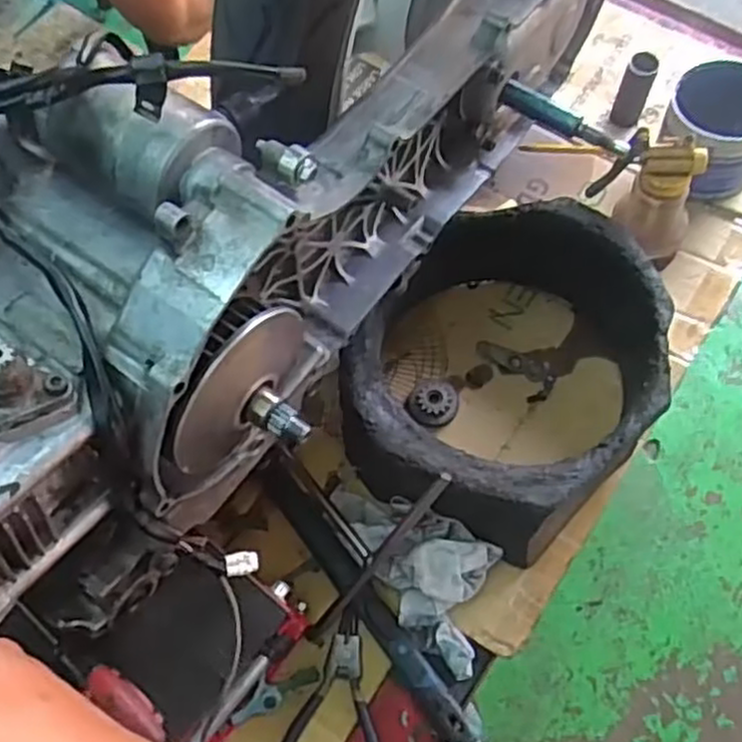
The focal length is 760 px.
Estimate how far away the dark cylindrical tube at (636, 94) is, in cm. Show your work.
Endpoints: (648, 52), (618, 128)
Real size ~ 8.5 cm
Apparent size = sqrt((648 - 618)**2 + (128 - 52)**2) = 82 px
Distance = focal length * real size / apparent size = 760 * 8.5 / 82 = 78.8 cm
